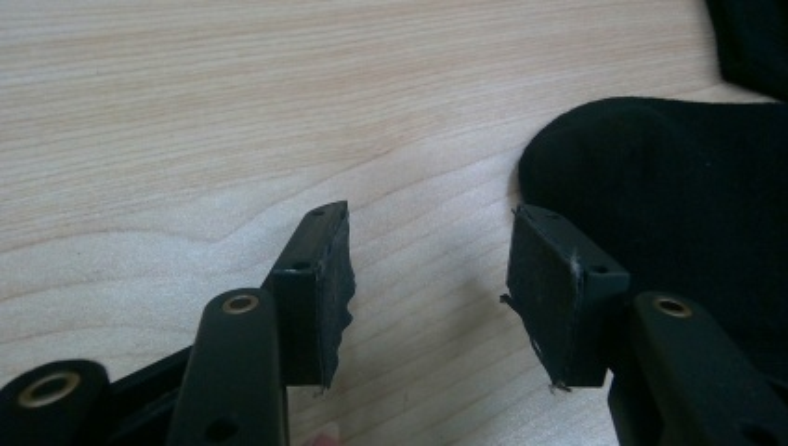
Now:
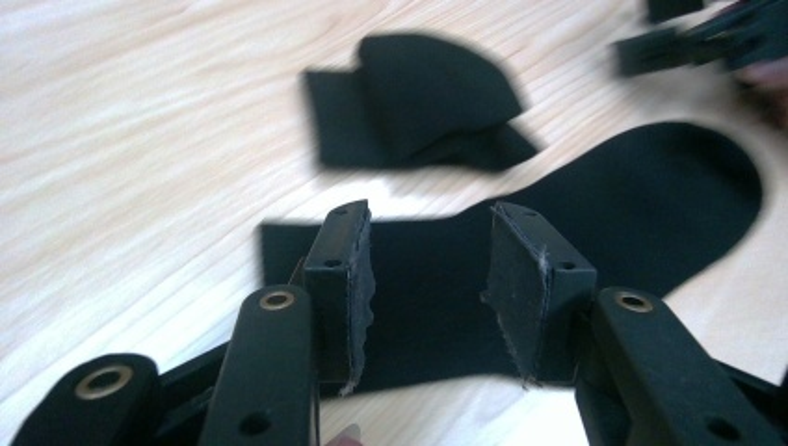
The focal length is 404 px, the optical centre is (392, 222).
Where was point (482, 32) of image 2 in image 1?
out of view
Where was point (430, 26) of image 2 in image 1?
out of view
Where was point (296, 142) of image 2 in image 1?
[690, 40]
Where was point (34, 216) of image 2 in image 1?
[416, 25]
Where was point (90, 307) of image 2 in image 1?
[472, 134]
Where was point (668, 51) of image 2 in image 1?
moved
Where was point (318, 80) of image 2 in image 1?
out of view
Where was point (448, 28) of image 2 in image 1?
out of view
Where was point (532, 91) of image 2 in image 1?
out of view
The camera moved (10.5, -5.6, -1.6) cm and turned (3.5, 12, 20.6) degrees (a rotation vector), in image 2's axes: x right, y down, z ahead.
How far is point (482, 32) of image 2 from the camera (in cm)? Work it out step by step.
In image 1: out of view, so can't triangulate
Depth ≈ 27.8 cm
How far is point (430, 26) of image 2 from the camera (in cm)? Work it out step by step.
In image 1: out of view, so can't triangulate
Depth ≈ 27.4 cm
